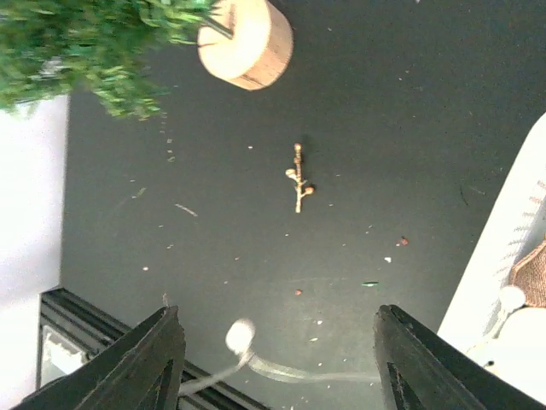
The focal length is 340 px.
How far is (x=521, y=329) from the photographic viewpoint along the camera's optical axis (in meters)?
0.25

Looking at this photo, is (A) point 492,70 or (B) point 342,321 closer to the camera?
(A) point 492,70

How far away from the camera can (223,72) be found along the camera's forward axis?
0.36 m

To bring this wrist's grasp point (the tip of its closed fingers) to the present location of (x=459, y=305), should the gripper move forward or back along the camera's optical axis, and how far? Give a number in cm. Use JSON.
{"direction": "forward", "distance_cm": 11.1}

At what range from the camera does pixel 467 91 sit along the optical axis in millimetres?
287

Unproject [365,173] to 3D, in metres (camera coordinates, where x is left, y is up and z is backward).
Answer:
(-0.097, 0.032, -0.337)

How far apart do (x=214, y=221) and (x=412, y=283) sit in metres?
0.25

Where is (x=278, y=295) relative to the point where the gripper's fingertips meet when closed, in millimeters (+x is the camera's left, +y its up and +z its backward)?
(-8, -72, -301)

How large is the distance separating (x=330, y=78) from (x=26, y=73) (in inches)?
10.47

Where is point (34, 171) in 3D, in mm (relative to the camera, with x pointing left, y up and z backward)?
(454, 67, -637)

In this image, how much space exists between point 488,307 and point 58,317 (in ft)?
2.41

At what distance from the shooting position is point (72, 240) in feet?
2.05

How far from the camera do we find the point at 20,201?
62.7 centimetres

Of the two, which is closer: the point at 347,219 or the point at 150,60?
the point at 347,219

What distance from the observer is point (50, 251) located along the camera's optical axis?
0.69m

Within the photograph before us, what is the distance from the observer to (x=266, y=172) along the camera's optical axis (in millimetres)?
396

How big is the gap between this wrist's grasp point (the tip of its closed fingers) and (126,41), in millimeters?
210

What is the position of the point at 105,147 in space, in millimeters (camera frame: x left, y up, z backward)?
(275, 98, -556)

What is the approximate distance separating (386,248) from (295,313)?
0.13 meters

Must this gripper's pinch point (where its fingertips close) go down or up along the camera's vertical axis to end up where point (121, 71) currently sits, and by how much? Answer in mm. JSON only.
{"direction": "up", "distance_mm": 118}

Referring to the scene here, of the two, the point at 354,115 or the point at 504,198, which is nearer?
the point at 504,198

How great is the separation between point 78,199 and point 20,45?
478 mm

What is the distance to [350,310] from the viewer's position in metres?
0.35

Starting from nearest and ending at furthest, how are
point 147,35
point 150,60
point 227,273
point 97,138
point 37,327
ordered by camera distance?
1. point 147,35
2. point 227,273
3. point 150,60
4. point 97,138
5. point 37,327

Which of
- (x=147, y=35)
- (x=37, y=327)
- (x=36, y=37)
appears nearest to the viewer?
(x=36, y=37)

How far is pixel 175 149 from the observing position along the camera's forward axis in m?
0.47

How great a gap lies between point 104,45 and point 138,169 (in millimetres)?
328
